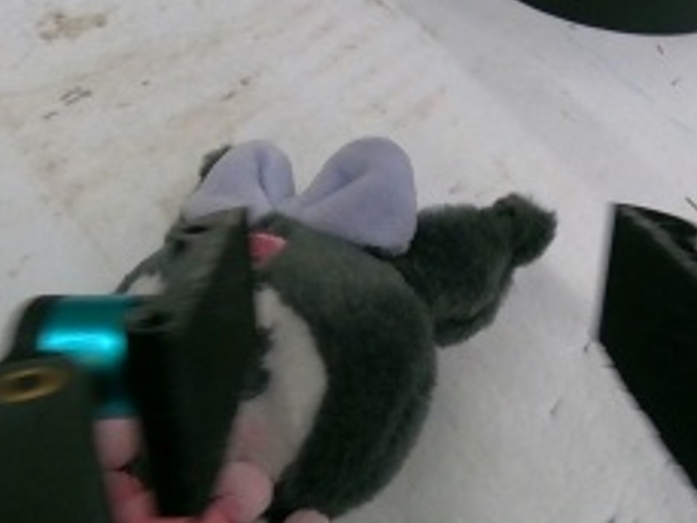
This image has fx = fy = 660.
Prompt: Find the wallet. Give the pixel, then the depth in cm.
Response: I can't spot any wallet.

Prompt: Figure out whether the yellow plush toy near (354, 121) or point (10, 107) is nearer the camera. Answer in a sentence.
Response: No yellow plush toy in view, so I can't say.

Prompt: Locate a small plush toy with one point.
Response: (342, 339)

